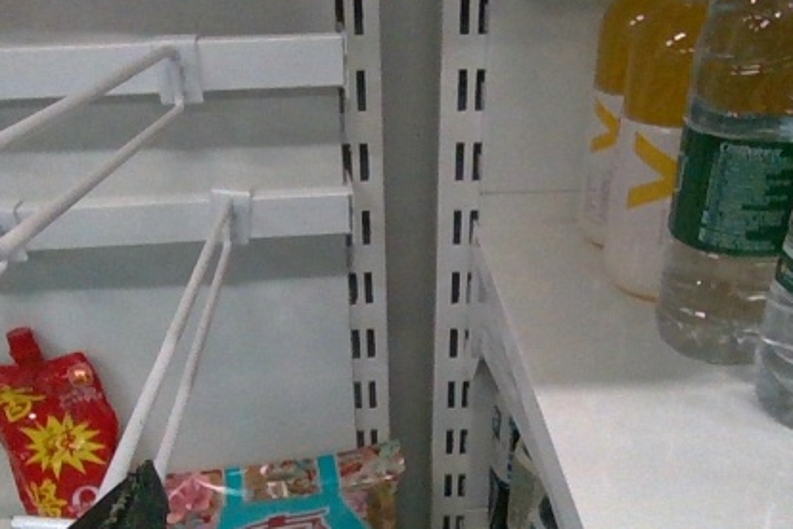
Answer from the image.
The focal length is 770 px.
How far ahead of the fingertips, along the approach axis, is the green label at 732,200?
9.7 inches.
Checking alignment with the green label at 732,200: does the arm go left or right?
Right.
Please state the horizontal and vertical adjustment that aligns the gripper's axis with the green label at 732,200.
Right by 5.4 inches, then down by 2.2 inches.
